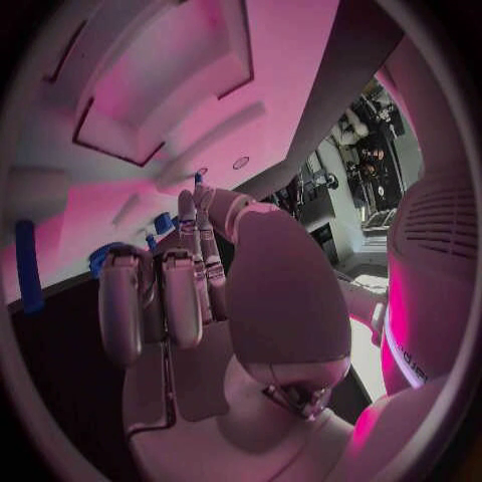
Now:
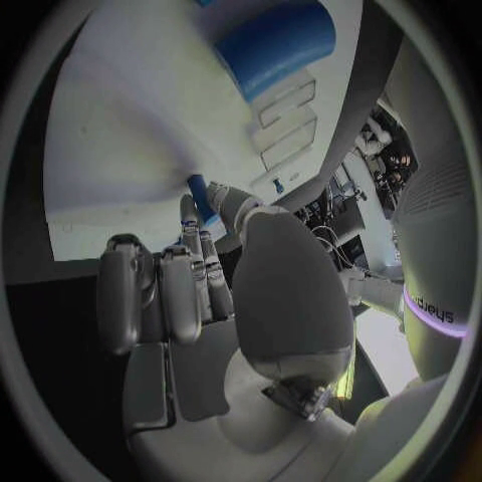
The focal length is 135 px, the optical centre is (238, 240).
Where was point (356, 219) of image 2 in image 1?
[327, 207]
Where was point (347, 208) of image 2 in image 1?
[318, 195]
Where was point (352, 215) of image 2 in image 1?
[323, 202]
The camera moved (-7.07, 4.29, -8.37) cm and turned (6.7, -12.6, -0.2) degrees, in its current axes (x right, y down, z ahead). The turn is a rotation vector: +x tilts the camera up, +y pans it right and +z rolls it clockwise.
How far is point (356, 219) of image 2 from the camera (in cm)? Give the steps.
Match in image 1: (327, 207)
Lens distortion: too large to triangulate
Depth: about 118.8 cm
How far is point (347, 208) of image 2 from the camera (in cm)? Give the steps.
Match in image 1: (318, 195)
Lens distortion: too large to triangulate
Depth: about 124.3 cm
